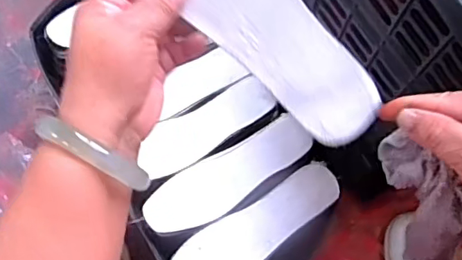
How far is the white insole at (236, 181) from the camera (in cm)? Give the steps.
Edges: (148, 224), (309, 134)
Real size ~ 23.4 cm
Size in the image = sqrt((309 - 148)**2 + (224 - 134)**2) = 184 px
Focal length ~ 510 px
Distance from the camera = focal length * real size / size in the image = 510 * 23.4 / 184 = 64.9 cm
